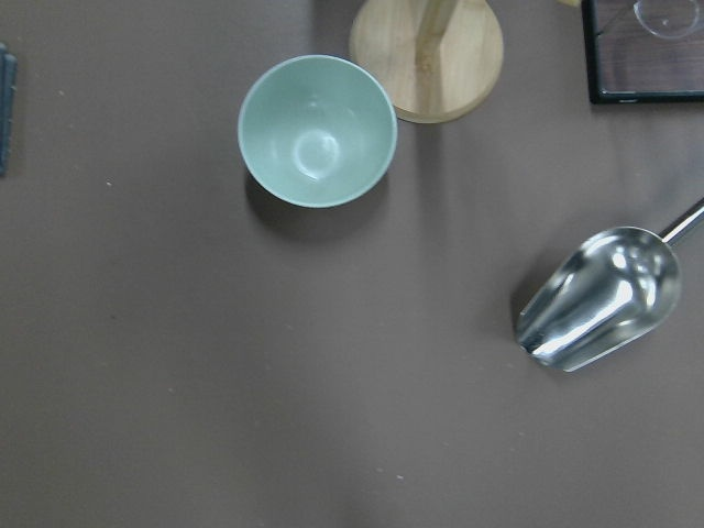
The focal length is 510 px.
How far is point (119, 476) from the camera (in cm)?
44.9
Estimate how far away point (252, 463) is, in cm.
45.5
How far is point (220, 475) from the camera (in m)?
0.453
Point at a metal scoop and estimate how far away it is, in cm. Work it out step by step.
Position in the image: (614, 290)
Opposite edges: (592, 236), (644, 332)
Size in pixels = √((644 - 592)² + (332 - 236)²) = 109 px
Actual size ≈ 9.6 cm
Depth = focal length · actual size / size in pixels = 510 · 9.6 / 109 = 44.9 cm
